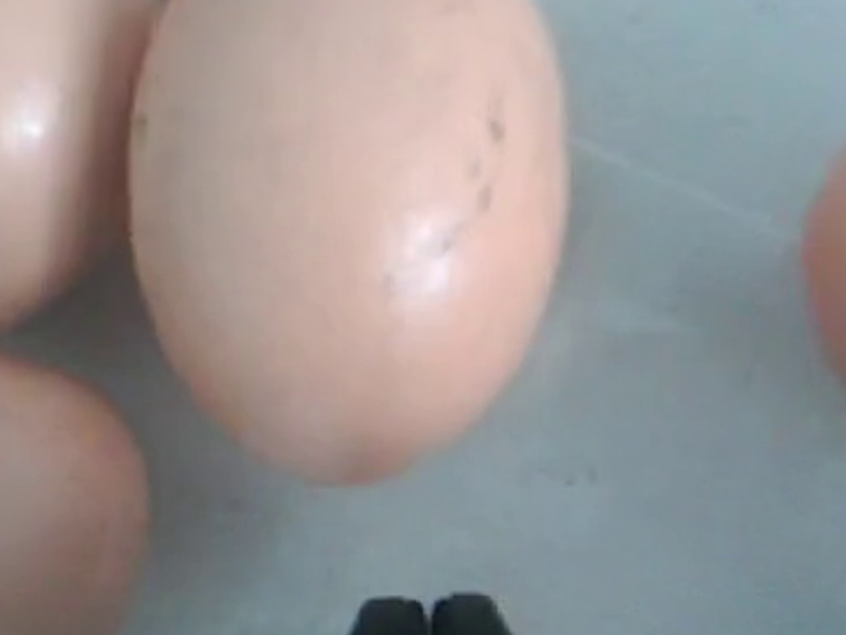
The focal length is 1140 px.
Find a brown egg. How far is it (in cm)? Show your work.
Location: (352, 182)
Edges: (133, 174), (568, 174)
Span in pixels = 568 - 133 = 435 px
True span ~ 4.0 cm
Depth = focal length * true span / span in pixels = 1140 * 4.0 / 435 = 10.5 cm
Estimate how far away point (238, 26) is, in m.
0.101
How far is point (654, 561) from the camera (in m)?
0.135
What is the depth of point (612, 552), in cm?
13.6
